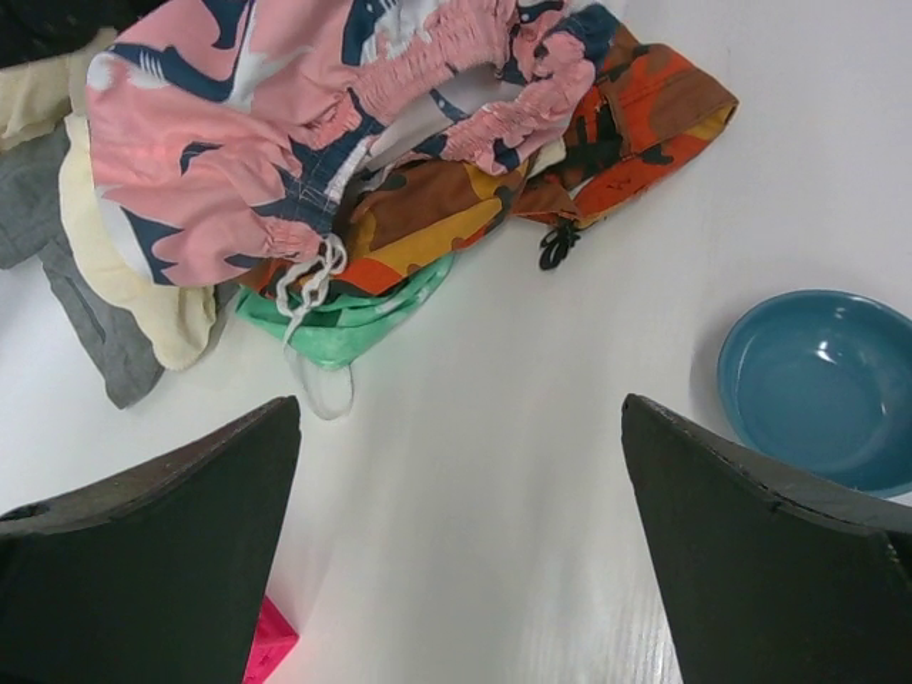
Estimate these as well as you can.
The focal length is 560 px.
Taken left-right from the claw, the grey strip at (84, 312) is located 311 millimetres to the left.
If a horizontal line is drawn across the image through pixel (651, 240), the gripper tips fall below it.
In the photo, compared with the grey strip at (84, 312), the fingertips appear lower.
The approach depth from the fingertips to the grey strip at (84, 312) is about 227 millimetres.
